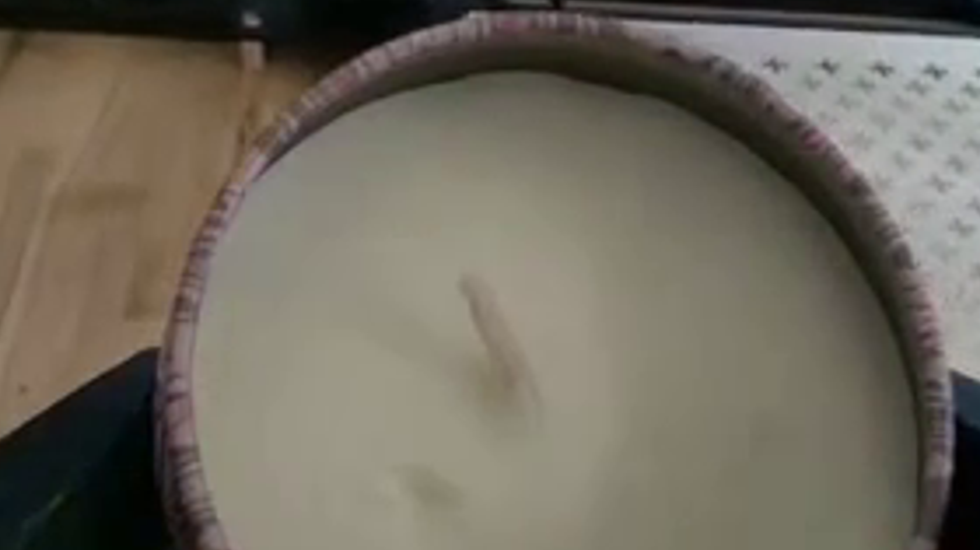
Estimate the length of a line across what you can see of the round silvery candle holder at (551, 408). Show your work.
Real size ≈ 5.9 cm
Opposite edges: (159, 420), (953, 420)
Apparent size = 953 − 159 = 794 px
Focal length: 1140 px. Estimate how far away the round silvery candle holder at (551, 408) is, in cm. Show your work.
Distance = focal length × real size ÷ apparent size = 1140 × 5.9 ÷ 794 = 8.5 cm
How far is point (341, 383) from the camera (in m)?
0.082
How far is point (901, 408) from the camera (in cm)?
9.0
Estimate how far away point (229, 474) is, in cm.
7.8
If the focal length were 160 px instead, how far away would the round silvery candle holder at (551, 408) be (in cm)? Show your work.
Distance = focal length × real size ÷ apparent size = 160 × 5.9 ÷ 794 = 1.2 cm
